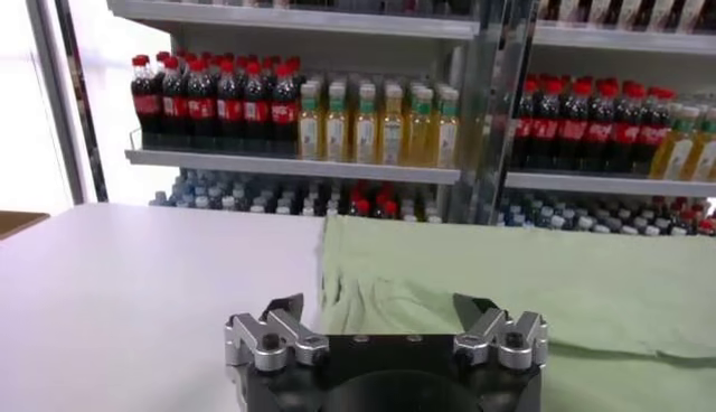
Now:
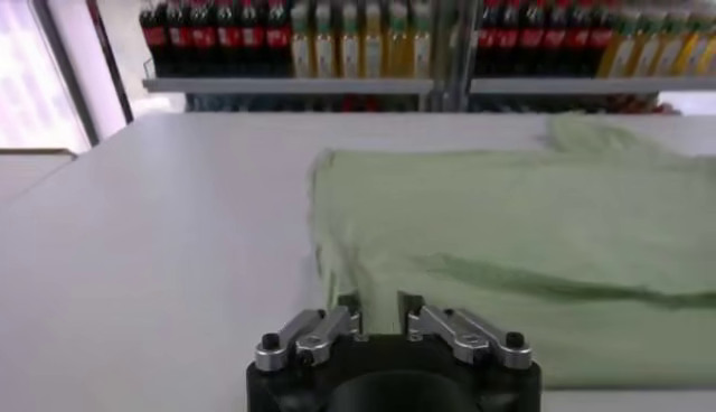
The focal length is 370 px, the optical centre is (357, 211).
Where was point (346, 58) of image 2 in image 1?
[360, 141]
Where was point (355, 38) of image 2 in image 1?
[371, 119]
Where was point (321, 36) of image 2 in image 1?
[333, 115]
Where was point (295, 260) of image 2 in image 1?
out of view
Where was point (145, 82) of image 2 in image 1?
[129, 153]
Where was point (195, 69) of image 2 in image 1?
[186, 143]
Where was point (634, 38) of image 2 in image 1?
[692, 137]
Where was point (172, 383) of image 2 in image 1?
out of view
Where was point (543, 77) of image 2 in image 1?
[586, 174]
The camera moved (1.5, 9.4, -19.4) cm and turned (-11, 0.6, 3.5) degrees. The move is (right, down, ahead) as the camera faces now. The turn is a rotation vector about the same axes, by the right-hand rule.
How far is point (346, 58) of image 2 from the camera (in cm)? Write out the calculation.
Match in image 1: (360, 141)
Lens distortion: small
Corrected for the turn = (360, 141) rotated by (11, -0.6, -3.5) degrees = (349, 64)
Shift in y = 64 − 58 = 6 px, too small to triangulate
Estimated depth ≈ 111.2 cm
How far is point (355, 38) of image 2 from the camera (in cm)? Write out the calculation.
Match in image 1: (371, 119)
Lens distortion: small
Corrected for the turn = (371, 119) rotated by (11, -0.6, -3.5) degrees = (360, 38)
Shift in x = 360 − 355 = 5 px, too small to triangulate
Estimated depth ≈ 108.2 cm
